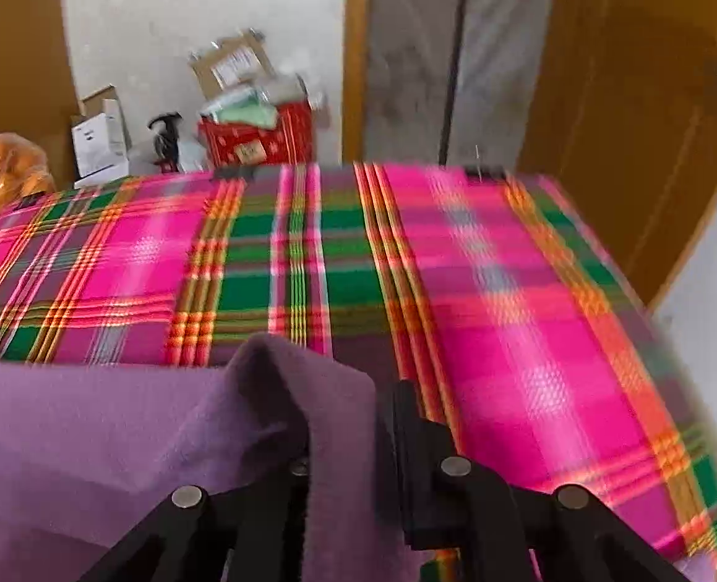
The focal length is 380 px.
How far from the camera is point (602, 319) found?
24.0 cm

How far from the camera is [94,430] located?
0.169 m

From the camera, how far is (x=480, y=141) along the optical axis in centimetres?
154.2

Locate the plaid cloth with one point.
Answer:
[511,304]

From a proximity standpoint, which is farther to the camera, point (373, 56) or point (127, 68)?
point (373, 56)

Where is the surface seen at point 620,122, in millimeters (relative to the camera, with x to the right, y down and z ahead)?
(757, -500, 838)

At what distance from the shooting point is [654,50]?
1.993ft

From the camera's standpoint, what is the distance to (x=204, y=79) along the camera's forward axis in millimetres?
885

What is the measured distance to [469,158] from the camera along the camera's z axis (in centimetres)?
160.5

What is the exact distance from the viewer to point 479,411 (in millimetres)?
194

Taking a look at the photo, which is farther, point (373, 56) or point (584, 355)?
point (373, 56)

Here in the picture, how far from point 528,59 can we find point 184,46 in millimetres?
1317

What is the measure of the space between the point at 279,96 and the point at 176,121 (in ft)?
1.465

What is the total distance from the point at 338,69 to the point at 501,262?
3.365 feet

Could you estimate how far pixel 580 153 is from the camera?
1079 millimetres

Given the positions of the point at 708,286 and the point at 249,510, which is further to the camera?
the point at 708,286

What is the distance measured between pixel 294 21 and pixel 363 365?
1119 mm

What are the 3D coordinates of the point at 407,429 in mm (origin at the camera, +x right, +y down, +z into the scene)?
(13, 36, 94)
